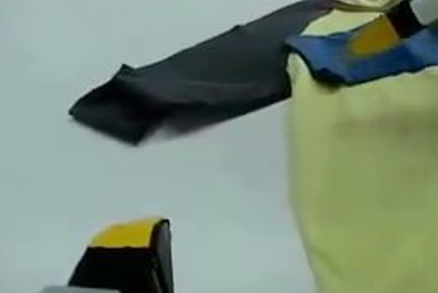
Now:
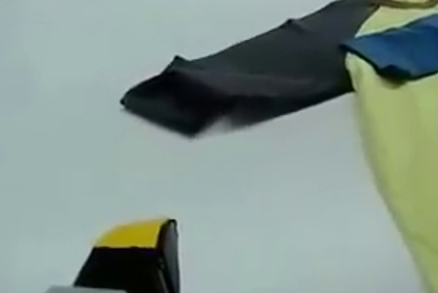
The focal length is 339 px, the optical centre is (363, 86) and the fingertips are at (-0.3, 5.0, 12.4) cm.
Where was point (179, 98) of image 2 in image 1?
[126, 106]
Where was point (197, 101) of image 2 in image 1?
[141, 109]
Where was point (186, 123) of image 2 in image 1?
[130, 132]
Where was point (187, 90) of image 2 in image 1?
[131, 98]
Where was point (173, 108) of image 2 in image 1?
[119, 116]
